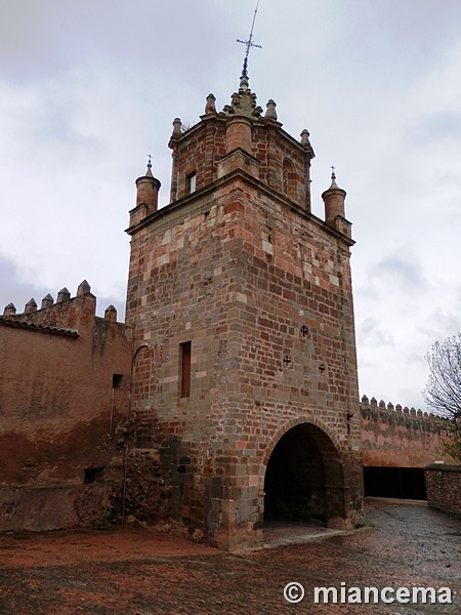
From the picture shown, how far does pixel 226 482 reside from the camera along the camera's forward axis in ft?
28.7

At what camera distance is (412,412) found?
81.3 feet

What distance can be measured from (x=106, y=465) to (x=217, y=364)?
3.71m

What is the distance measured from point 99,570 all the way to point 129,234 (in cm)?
864

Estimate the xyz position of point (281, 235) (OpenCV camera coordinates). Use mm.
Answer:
(1195, -1701, 11141)

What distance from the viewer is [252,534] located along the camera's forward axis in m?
8.76

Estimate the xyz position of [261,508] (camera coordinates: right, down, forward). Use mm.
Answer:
(597, 3848, 9039)

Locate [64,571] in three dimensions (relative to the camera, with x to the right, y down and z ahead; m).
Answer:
(-2.26, 3.57, 6.41)

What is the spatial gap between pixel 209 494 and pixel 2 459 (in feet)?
13.2

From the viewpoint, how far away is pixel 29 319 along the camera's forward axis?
1271 cm

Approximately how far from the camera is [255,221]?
34.4 feet

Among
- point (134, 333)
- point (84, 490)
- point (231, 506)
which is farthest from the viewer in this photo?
point (134, 333)

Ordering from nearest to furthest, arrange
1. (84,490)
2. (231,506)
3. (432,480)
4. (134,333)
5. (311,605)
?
(311,605), (231,506), (84,490), (134,333), (432,480)

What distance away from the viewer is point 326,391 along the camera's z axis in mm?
11375

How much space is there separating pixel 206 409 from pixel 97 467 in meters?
3.06

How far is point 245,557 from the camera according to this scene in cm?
807

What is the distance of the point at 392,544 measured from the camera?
980cm

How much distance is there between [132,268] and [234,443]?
593cm

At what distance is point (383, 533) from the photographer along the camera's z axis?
11125mm

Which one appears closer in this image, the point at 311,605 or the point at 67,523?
the point at 311,605

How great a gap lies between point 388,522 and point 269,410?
6199mm

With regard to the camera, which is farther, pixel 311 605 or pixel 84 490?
pixel 84 490

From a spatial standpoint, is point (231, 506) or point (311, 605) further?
point (231, 506)
